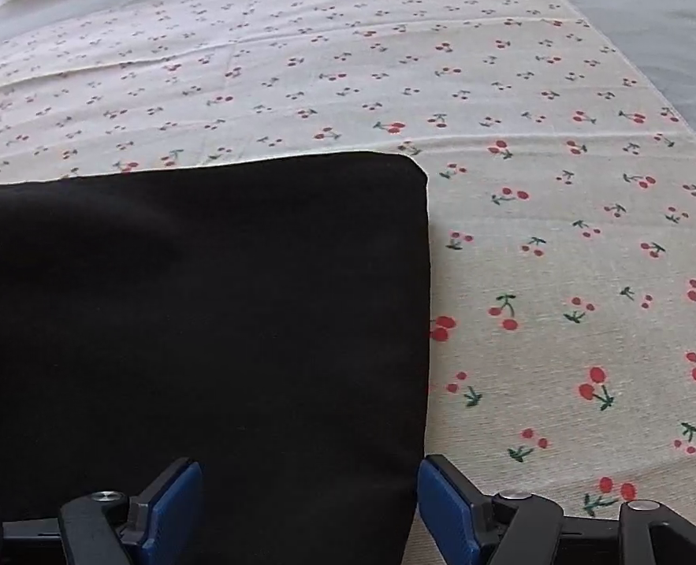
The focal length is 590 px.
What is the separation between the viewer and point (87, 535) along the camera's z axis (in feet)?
0.243

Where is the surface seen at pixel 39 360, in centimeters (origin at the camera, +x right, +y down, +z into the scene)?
(-10.2, 2.5, 17.4)

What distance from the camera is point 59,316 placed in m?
0.186

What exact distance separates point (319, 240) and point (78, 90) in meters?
0.335

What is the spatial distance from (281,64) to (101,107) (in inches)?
5.38

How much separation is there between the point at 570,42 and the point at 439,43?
4.06 inches

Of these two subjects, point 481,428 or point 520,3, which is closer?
point 481,428

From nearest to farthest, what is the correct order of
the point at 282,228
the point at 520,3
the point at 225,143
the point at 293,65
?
the point at 282,228, the point at 225,143, the point at 293,65, the point at 520,3

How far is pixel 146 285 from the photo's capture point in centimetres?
19.2

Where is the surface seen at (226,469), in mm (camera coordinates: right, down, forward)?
(-33, 51, 152)

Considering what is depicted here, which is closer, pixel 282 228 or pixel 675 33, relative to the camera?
pixel 282 228

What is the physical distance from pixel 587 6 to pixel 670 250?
331 millimetres

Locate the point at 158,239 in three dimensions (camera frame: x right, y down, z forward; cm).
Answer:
(-6.8, -1.6, 20.3)

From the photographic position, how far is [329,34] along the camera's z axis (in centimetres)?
44.2

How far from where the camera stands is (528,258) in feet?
0.792

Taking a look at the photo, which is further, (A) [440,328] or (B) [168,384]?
(A) [440,328]

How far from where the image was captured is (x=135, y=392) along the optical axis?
0.168 m

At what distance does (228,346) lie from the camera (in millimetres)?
176

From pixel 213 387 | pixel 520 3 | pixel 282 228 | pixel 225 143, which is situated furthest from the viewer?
pixel 520 3

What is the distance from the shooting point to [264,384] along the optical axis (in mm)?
168

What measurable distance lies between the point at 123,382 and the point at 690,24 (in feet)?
1.801

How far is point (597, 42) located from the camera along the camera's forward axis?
406 mm

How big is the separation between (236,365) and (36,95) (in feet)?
1.295
